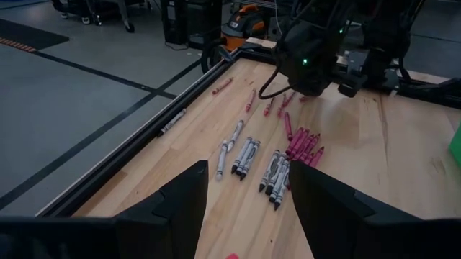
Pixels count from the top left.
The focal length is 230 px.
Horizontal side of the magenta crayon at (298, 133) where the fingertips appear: left
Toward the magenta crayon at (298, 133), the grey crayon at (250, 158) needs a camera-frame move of 93mm right, 41mm up and 49mm forward.
